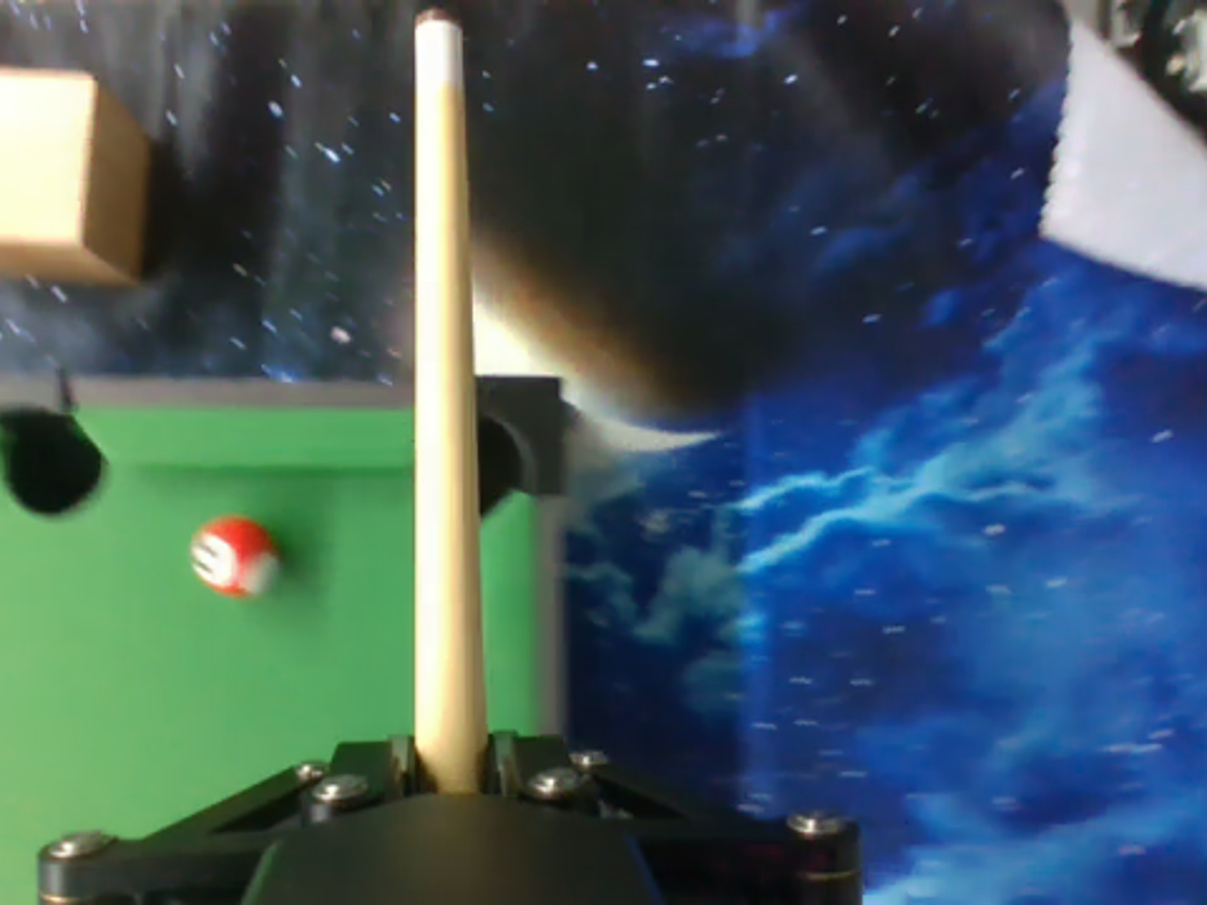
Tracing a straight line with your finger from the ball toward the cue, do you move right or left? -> Right.
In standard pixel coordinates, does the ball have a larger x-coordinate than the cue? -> No.
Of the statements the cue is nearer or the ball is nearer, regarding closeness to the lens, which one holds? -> The cue is nearer.
